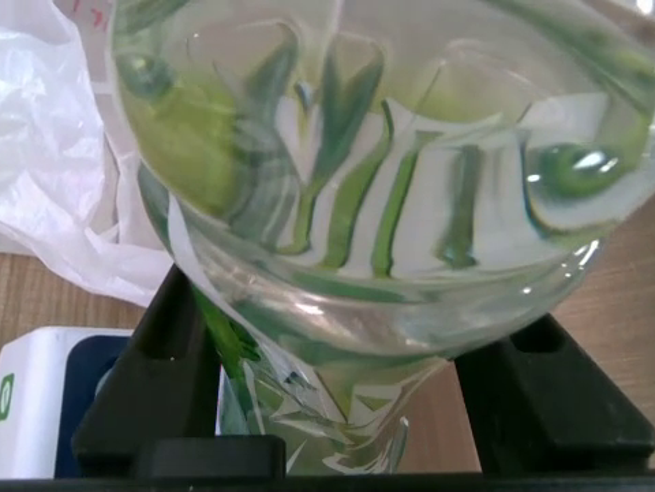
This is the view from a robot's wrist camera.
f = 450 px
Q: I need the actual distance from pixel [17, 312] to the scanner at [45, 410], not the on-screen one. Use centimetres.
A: 7.4 cm
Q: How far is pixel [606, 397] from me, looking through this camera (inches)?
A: 3.0 in
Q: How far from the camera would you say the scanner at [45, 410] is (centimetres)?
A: 15.4 cm
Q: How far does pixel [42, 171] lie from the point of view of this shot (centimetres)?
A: 14.1 cm
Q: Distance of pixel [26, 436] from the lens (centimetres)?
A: 15.0 cm
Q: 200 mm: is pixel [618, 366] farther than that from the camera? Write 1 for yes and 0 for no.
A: 1
